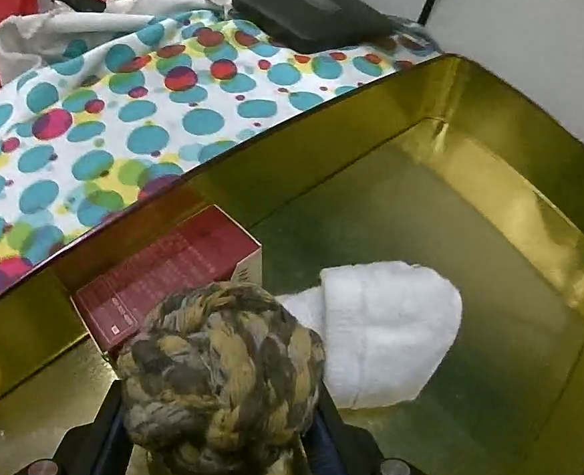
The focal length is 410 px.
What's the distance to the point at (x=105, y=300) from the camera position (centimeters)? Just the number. 12.5
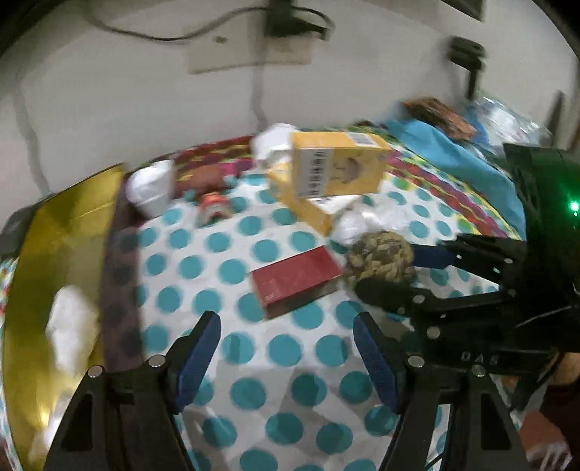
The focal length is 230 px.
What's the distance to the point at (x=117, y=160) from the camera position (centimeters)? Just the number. 27.3
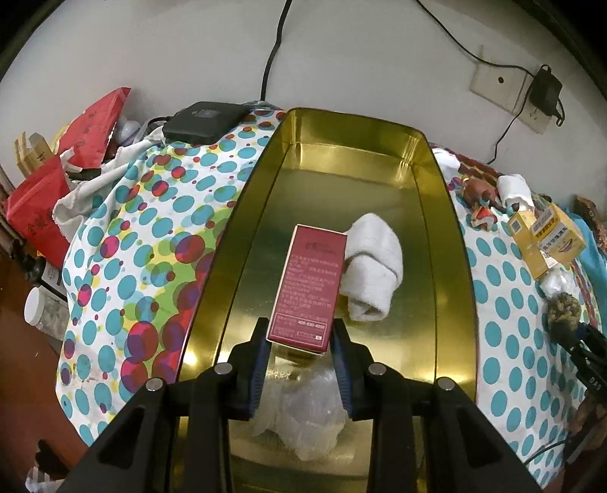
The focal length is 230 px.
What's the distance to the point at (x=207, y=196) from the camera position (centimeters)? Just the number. 22.0
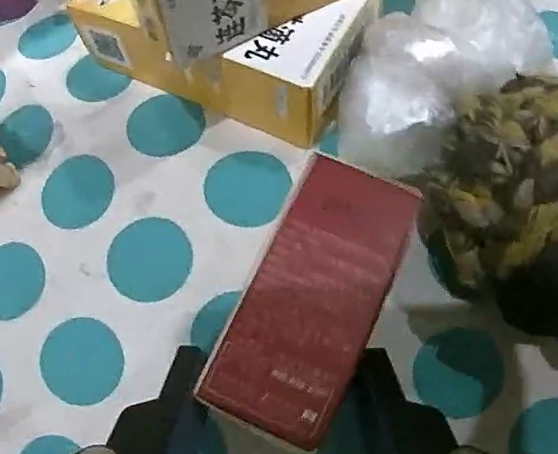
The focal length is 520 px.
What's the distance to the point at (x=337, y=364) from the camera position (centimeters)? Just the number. 10.2
